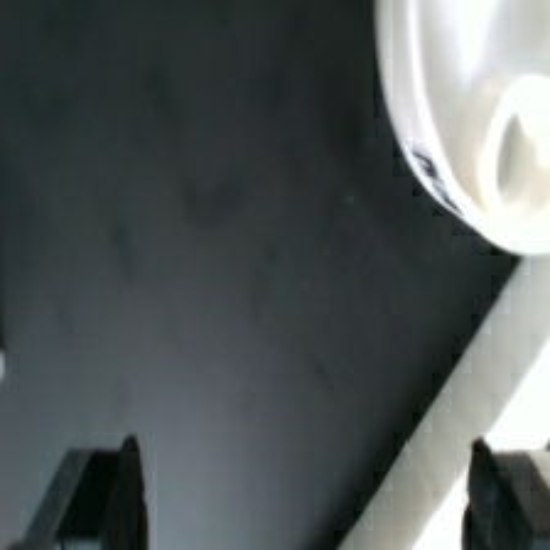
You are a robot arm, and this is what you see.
From where the picture was taken, the spot at pixel [295, 207] is about 161 mm away.
The estimated distance from the seat near [480, 123] to the spot at pixel [509, 229] is 26 mm.
The vector from the spot at pixel [214, 146] to the spot at pixel [200, 411] has a length of 66 mm.
A straight line from the spot at pixel [295, 207] to the spot at pixel [197, 369] would be 58 mm long.
The seat near [480, 123] sits 149 mm from the camera.
The spot at pixel [209, 467] lies at roughly 175 mm from the camera.
